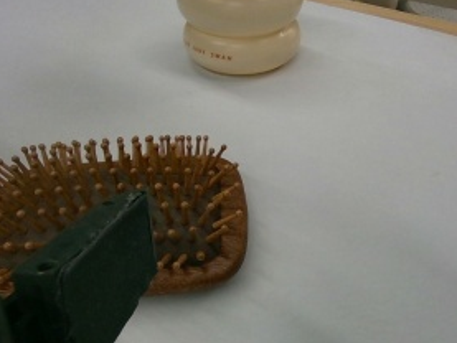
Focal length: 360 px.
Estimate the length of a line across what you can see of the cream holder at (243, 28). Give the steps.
Real span ≈ 9.5 cm
Opposite edges: (185, 28), (299, 28)
Span in the image = 299 - 185 = 114 px
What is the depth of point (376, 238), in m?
0.186
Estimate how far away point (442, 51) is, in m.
0.344
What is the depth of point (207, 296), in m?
0.162
